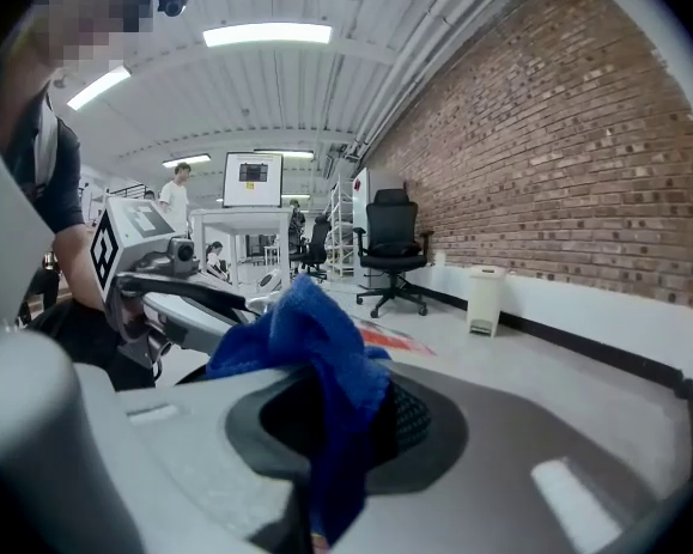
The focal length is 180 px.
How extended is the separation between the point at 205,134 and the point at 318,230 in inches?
119.64

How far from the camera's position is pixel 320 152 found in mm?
3655

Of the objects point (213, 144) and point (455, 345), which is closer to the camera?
point (455, 345)

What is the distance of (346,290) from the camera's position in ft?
7.39

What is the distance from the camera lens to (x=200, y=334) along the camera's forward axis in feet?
0.39

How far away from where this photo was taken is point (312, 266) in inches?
114.92

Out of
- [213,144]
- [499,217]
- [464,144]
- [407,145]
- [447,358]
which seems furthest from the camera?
[213,144]

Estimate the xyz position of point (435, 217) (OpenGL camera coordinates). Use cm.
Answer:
(93.3, 62.8, -172.5)

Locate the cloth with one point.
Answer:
(318, 353)

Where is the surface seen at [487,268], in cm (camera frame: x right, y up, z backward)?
(79.8, 4.1, -86.4)

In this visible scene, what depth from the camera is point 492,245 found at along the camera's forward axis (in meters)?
1.11

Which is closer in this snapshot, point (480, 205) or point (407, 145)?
point (480, 205)

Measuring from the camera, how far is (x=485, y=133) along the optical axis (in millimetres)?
950

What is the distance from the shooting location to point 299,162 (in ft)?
13.39

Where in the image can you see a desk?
[247, 219]

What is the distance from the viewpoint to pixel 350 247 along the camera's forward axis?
3.57 meters

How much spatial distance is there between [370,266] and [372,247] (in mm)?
381

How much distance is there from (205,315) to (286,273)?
37.89 inches

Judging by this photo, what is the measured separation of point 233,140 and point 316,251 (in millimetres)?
2700
